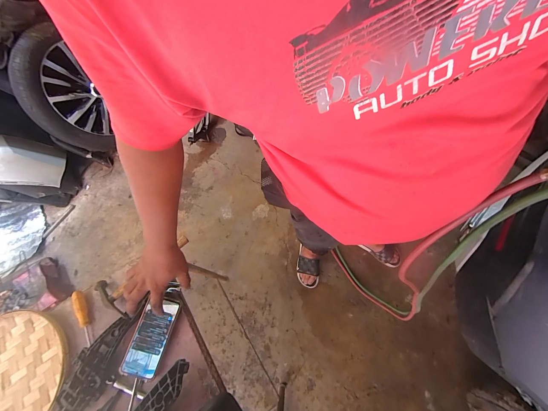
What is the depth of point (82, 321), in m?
0.56
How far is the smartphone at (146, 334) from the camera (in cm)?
53.8
